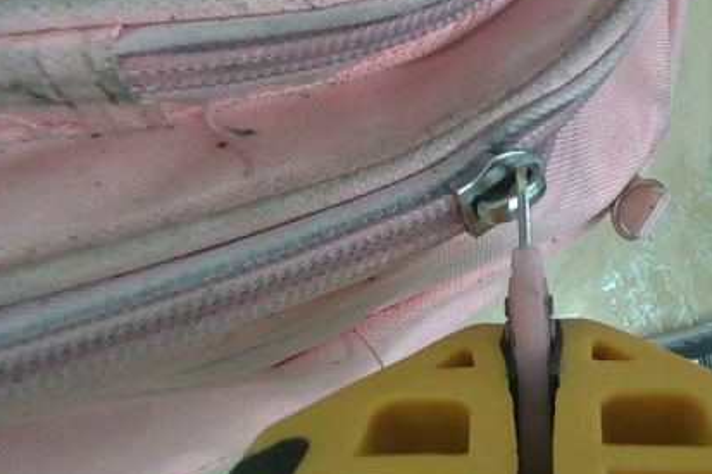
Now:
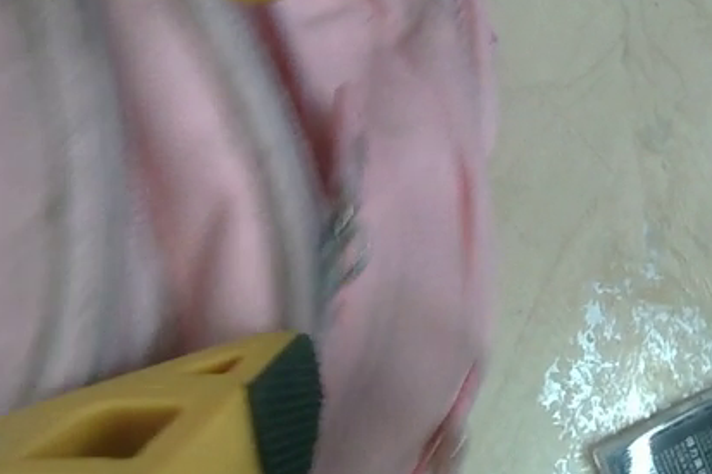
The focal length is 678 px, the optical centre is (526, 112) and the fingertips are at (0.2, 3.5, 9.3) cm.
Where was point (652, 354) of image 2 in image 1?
[701, 266]
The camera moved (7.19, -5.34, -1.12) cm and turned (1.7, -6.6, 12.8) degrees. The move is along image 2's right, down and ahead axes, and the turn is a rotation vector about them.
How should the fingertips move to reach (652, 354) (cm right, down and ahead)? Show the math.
Same point in image 1: (701, 266)
Lens distortion: small
Without the rotation = (701, 266) rotated by (-1.7, 6.6, -12.8) degrees = (822, 240)
Shift in x = 822 − 652 = 170 px
Pixels from centre = 822 − 526 = 296 px
Depth = (focal length × move right − pixels from centre × move ahead) / shift = (678 × 7.19 − 296 × (-1.12)) / 170 = (4874.82 − (-331.52)) / 170 = 5206.34 / 170 = 30.6 cm
Right of the camera = (x − centre x) × depth / focal length = (652 − 526) × 30.6 / 678 = 5.7 cm
Down from the camera = (y − centre y) × depth / focal length = (354 − 112) × 30.6 / 678 = 10.9 cm
Offset = (right, down, depth) − fingertips = (5.7, 10.9, 30.6) − (0.2, 3.5, 9.3) = (5.5, 7.4, 21.3) cm
Between the fingers? no
